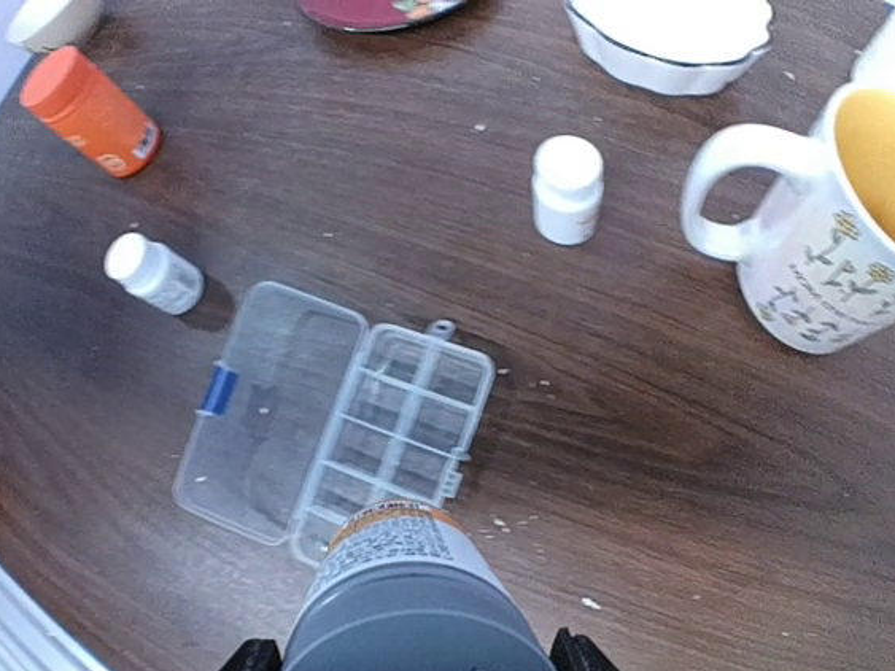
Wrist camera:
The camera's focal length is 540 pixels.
> Assuming identical actual sizes, which would cover fewer pixels: the small white bottle seen at (158, 277) or the flowered mug?
The small white bottle
> If you read the photo like a line of English text, does the small white bottle seen at (158, 277) come after or before the middle?
Before
> Which arrow key, left or right, moves a cursor on this image from the small white bottle seen at (158, 277) toward the lid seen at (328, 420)?
Right
> If only a small patch of counter is free, is the lid the worse one to put there rather than the small white bottle seen at (158, 277)?
Yes
> Zoomed in at the bottom of this image and scrolling up, which of the lid or the small white bottle seen at (158, 277) comes into view first?
The lid
> If this photo were converted to a disparity image with closer points shown lighter, which would be lighter, the small white bottle seen at (158, 277) or the flowered mug?
The flowered mug
